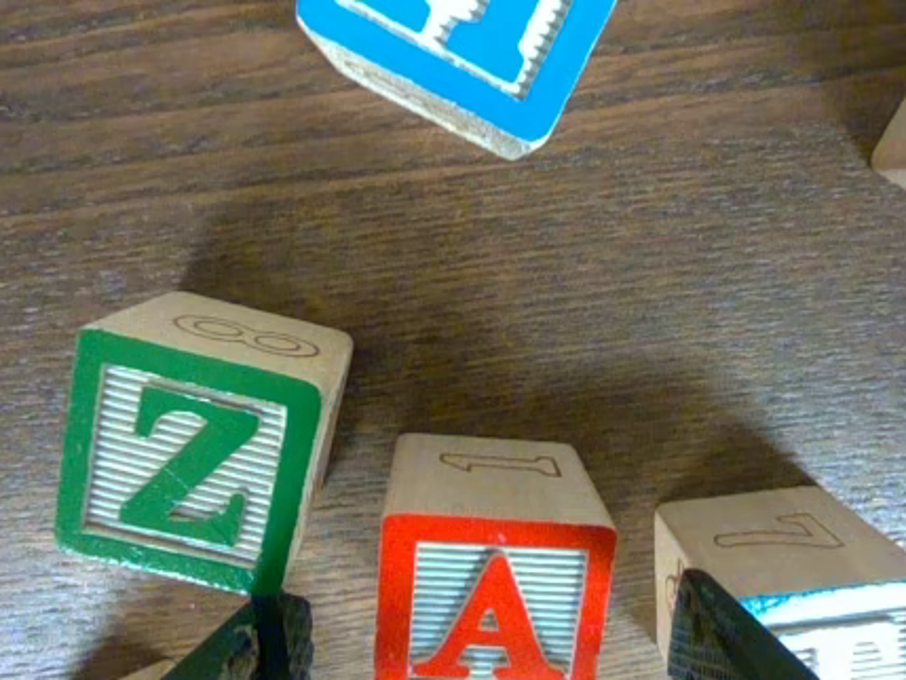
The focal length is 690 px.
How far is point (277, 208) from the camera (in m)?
0.107
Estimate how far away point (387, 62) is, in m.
0.074
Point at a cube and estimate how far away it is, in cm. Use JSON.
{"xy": [814, 571], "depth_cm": 9.5}
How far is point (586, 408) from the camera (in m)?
0.117
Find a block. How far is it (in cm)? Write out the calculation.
Position in the image: (495, 529)
Edges: (381, 571), (609, 586)
Size in the image = √((609 − 381)² + (586 − 571)²) = 228 px
Actual size ≈ 3.0 cm
Distance = focal length × actual size ÷ size in the image = 690 × 3.0 ÷ 228 = 9.1 cm
